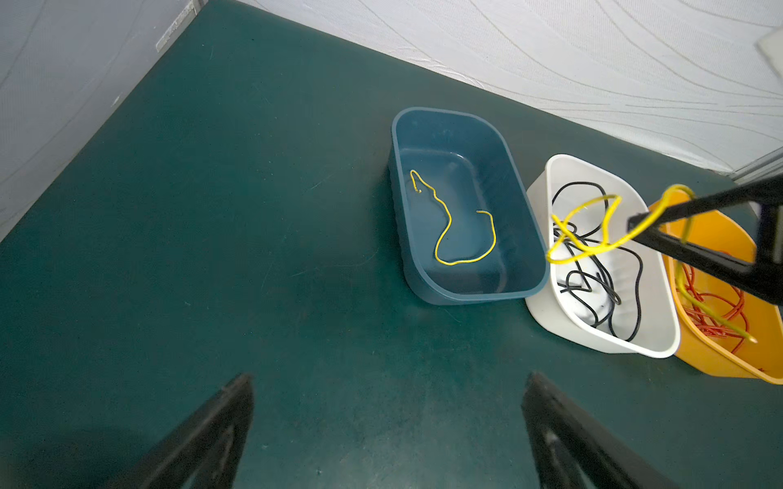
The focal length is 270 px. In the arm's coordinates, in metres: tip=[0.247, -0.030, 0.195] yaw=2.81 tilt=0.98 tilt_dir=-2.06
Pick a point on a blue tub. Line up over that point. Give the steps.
Blue tub: pixel (450, 145)
Where the gripper would land: (336, 394)
Error right in the picture ≈ 0.144 m
Error up in the picture ≈ 0.309 m
Picture right, in the arm's axes = (cos(yaw), sin(yaw)) = (cos(2.81), sin(2.81)) = (-0.946, 0.326)
Picture up, in the arm's axes = (-sin(yaw), cos(yaw)) = (-0.326, -0.946)
Move = error right * picture right + error up * picture up = 0.144 * (-0.946, 0.326) + 0.309 * (-0.326, -0.946) = (-0.237, -0.245) m
Target = tip + move = (0.247, -0.030) + (-0.237, -0.245) = (0.010, -0.275) m
Length of the move = sqrt((-0.237)^2 + (-0.245)^2) = 0.341 m
Lined up before moving (within 0.02 m)? 0.341 >= 0.02, so no
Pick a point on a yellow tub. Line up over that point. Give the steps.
Yellow tub: pixel (697, 345)
Where the gripper would land: (336, 394)
Error right in the picture ≈ 0.418 m
Error up in the picture ≈ 0.043 m
Picture right, in the arm's axes = (cos(yaw), sin(yaw)) = (cos(2.81), sin(2.81)) = (-0.946, 0.326)
Picture up, in the arm's axes = (-sin(yaw), cos(yaw)) = (-0.326, -0.946)
Move = error right * picture right + error up * picture up = 0.418 * (-0.946, 0.326) + 0.043 * (-0.326, -0.946) = (-0.409, 0.096) m
Target = tip + move = (0.247, -0.030) + (-0.409, 0.096) = (-0.162, 0.066) m
Length of the move = sqrt((-0.409)^2 + 0.096^2) = 0.420 m
Lined up before moving (within 0.02 m)? 0.420 >= 0.02, so no
